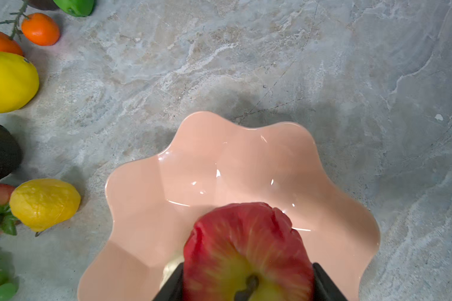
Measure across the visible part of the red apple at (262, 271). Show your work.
True size ≈ 5.1 cm
Opposite edges: (184, 271), (313, 271)
Size in the image = 313 - 184 = 129 px
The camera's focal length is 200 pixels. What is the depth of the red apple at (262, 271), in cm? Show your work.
Distance from the camera = focal length * true size / size in the image = 200 * 5.1 / 129 = 7.9 cm
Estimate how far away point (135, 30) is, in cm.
29.6
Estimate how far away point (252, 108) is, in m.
0.26
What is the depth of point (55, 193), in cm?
22.7
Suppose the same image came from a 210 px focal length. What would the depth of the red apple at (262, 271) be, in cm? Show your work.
Distance from the camera = focal length * true size / size in the image = 210 * 5.1 / 129 = 8.3 cm
